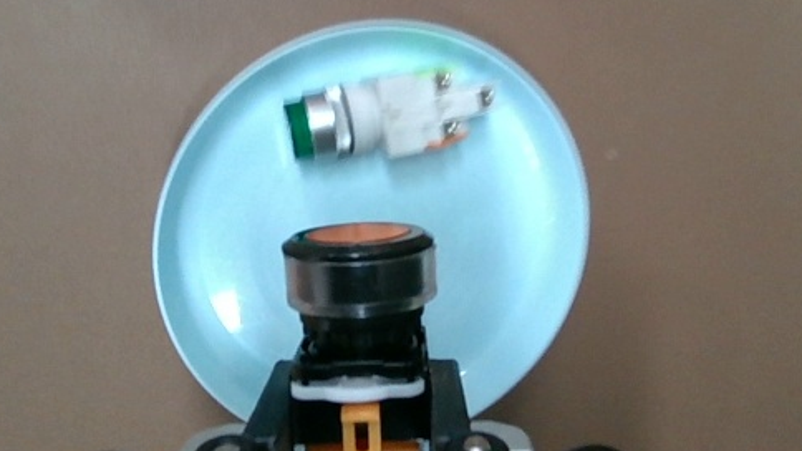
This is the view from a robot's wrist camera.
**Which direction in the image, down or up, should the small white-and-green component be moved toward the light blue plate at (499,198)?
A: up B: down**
B

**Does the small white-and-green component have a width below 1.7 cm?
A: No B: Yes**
A

